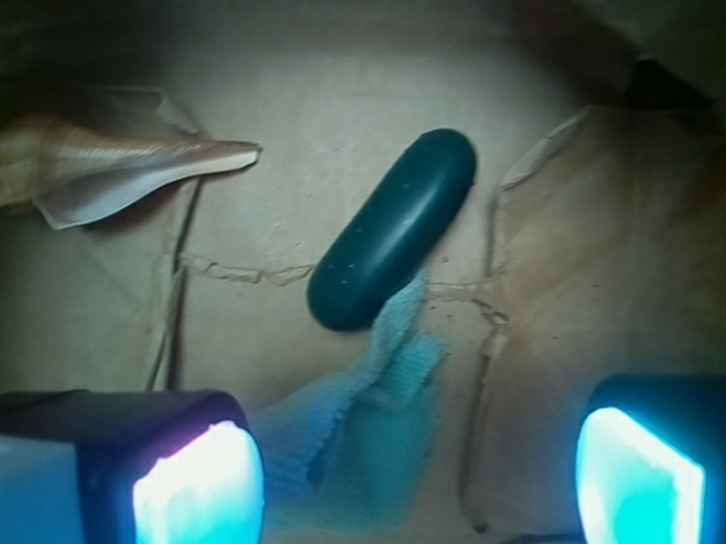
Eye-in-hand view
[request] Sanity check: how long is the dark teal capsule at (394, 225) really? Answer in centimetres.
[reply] 7.2
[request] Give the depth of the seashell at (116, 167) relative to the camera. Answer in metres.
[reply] 0.123
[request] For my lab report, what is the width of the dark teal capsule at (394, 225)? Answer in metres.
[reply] 0.024
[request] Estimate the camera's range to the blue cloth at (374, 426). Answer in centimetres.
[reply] 13.4
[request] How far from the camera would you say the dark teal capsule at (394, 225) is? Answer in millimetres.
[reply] 126
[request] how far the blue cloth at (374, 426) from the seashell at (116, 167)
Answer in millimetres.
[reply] 109
